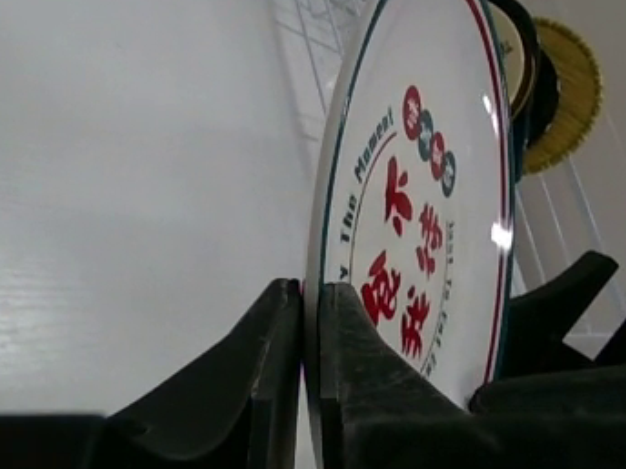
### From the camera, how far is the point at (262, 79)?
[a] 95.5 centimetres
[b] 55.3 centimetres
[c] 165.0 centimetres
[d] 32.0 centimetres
b

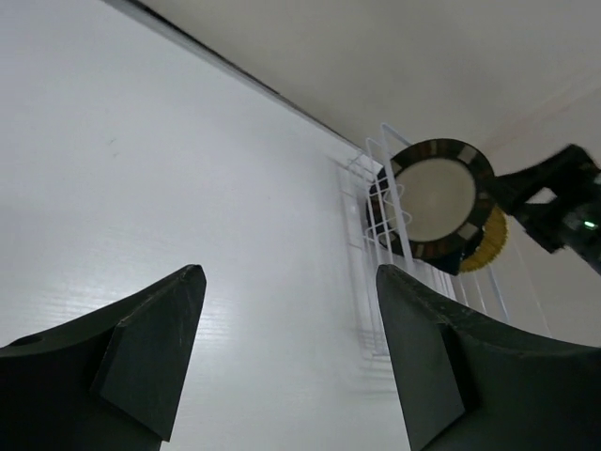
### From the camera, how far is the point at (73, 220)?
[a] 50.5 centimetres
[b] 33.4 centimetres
b

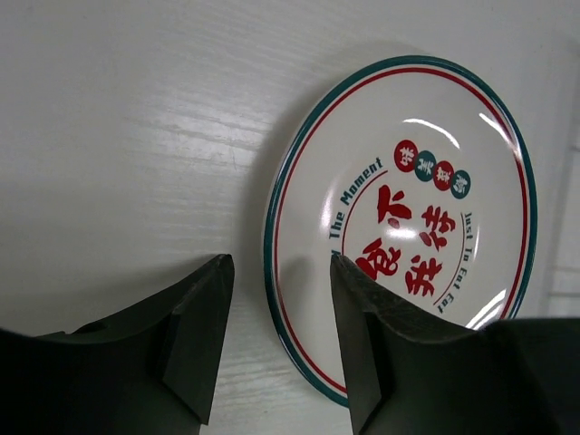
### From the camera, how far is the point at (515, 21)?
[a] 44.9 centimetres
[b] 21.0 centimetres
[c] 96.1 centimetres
b

